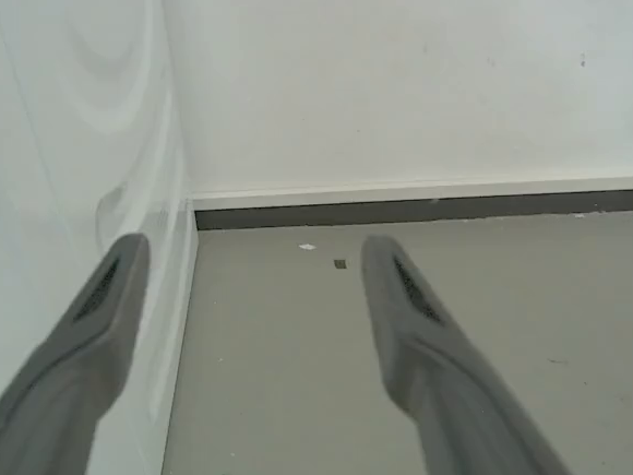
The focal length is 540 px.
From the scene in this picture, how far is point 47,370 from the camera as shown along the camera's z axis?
73mm

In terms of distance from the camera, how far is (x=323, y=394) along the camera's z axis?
638 millimetres

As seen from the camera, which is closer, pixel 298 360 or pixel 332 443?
pixel 332 443

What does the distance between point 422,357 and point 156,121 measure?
0.570 m

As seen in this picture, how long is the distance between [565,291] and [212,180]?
0.525 meters

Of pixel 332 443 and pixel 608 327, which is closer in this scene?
pixel 332 443

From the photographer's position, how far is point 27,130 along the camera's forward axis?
0.881ft

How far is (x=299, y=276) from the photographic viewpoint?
79.7 cm

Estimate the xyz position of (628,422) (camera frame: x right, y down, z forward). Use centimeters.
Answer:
(32.8, 19.6, 61.6)

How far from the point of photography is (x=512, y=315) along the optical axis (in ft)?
2.424

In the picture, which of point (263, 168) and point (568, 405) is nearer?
point (568, 405)

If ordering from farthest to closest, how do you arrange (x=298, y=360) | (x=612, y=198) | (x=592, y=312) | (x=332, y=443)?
1. (x=612, y=198)
2. (x=592, y=312)
3. (x=298, y=360)
4. (x=332, y=443)

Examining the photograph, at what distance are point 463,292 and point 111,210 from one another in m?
0.518

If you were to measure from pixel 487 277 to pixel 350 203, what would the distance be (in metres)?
0.225

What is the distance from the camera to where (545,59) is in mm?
759

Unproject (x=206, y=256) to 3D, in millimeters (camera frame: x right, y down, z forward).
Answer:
(-175, 29, 835)

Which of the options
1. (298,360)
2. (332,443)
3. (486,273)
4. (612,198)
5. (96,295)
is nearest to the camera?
(96,295)

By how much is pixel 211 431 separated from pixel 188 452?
0.034 m

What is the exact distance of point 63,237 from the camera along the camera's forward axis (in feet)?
1.027

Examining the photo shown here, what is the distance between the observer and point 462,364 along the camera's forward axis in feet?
0.279

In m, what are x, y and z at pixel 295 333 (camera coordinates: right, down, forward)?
(-0.030, 0.126, 0.711)

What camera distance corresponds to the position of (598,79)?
30.84 inches

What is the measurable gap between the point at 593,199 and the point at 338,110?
1.389 feet
